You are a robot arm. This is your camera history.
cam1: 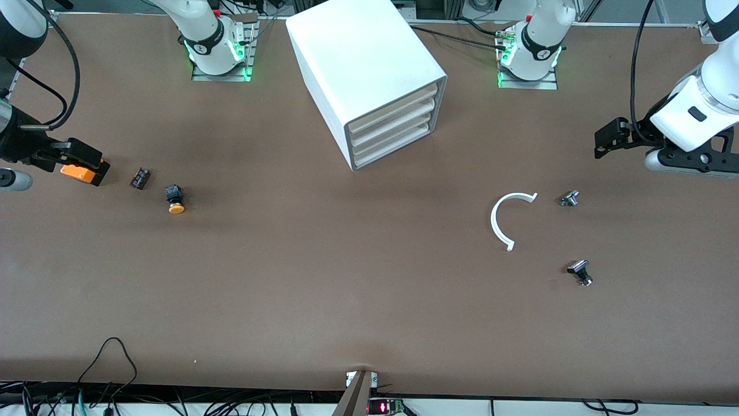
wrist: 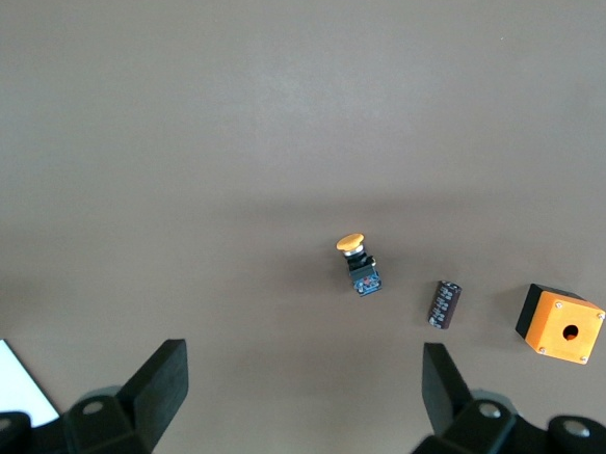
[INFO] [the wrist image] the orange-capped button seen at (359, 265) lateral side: right
